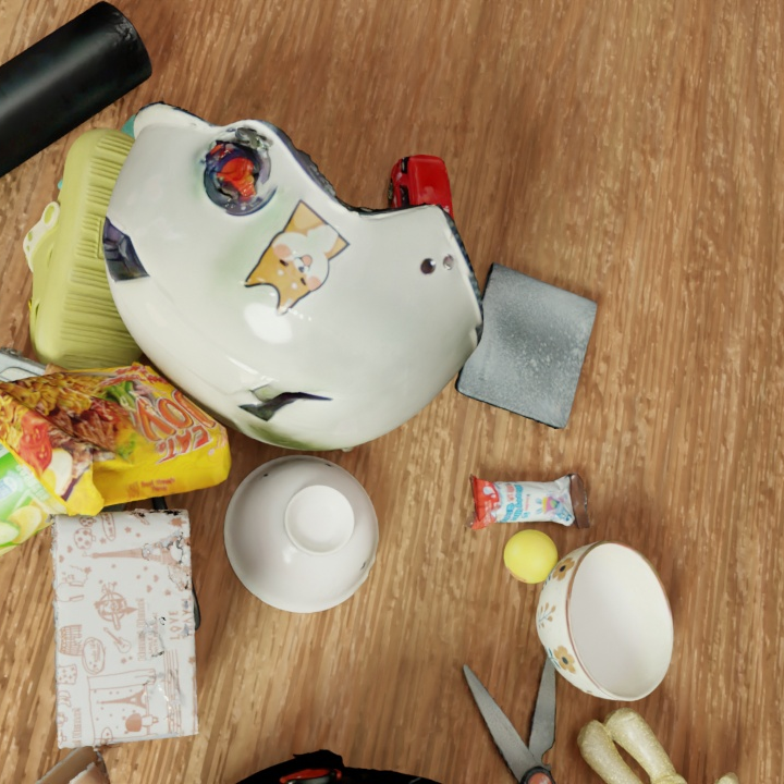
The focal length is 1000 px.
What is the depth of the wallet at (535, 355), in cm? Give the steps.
Edge pixels: (547, 283), (509, 412)
Actual span: about 11.1 cm
Span in pixels = sqrt((547 - 509)^2 + (412 - 283)^2) = 134 px
Distance = focal length * actual span / span in pixels = 1000 * 11.1 / 134 = 82.8 cm
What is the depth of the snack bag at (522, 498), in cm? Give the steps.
Edge pixels: (473, 502), (587, 500)
Actual span: about 8.9 cm
Span in pixels = sqrt((587 - 473)^2 + (502 - 500)^2) = 114 px
Distance = focal length * actual span / span in pixels = 1000 * 8.9 / 114 = 78.1 cm
